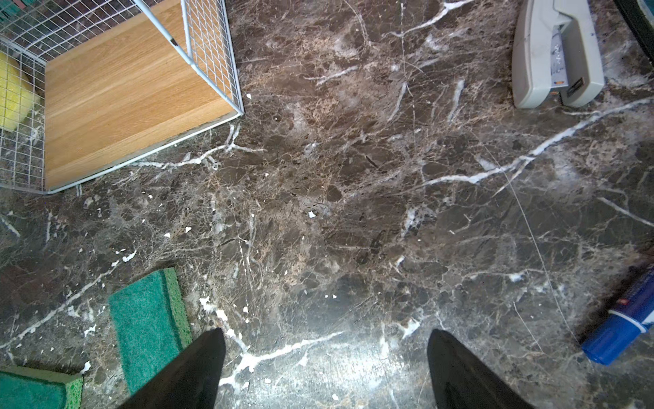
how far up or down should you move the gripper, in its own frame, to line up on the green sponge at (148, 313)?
down: 11.1 cm
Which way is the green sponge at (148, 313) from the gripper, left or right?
left
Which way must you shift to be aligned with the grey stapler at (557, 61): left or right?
right
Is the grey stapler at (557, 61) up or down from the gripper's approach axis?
up
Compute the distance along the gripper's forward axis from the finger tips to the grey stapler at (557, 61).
about 16.2 cm
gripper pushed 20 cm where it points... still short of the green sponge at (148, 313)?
no
